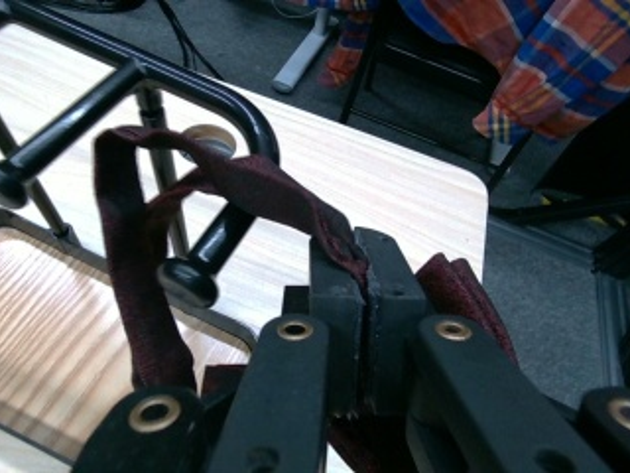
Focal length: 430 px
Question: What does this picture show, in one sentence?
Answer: A black gripper holds a strip of dark red fabric above a light wood-grain table, next to a black metal rack.

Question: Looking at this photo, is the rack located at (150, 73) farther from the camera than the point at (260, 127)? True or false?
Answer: true

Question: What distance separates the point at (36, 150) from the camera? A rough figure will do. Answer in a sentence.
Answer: The point at (36, 150) appears at a camera distance of 10 cm.

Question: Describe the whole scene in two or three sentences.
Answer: A black gripper is closed on a looped strip of dark red fabric over a pale wood-grain table. A black tubular metal rack with a wood-look base stands on the left side of the table. Beyond the table there is a dark grey floor, with a plaid cloth hanging over what looks like a chair.

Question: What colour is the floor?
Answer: Dark grey

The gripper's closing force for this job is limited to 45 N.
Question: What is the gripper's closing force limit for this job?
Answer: 45 N

